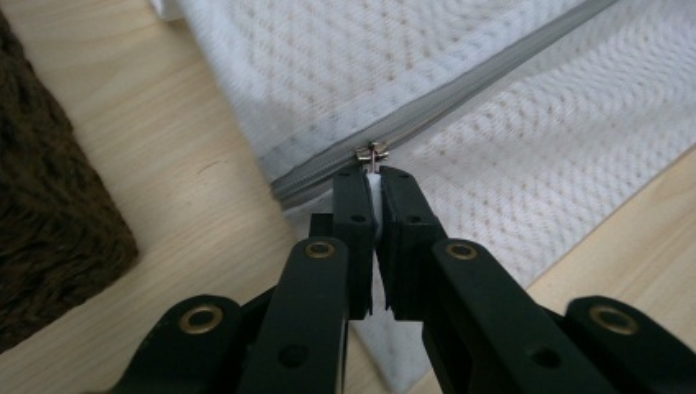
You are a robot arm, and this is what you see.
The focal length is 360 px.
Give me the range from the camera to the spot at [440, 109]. Maybe 12.1 centimetres.
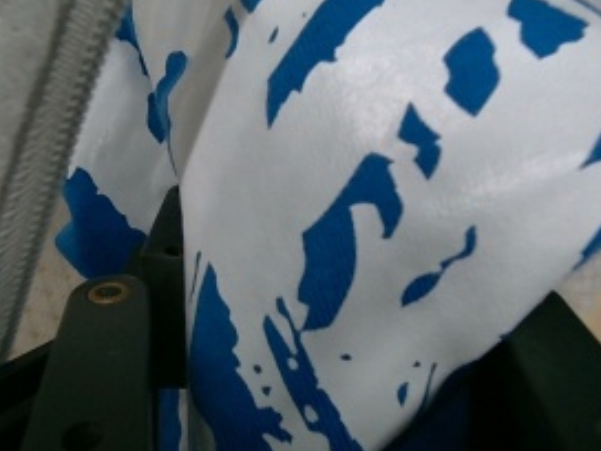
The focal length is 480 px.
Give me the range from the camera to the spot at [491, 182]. Maybe 4.7 centimetres.
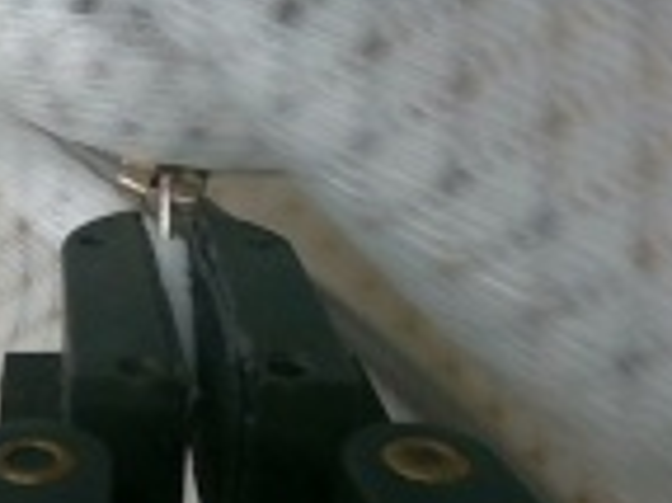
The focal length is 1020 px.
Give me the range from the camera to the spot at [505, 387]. Maybe 13.3 centimetres.
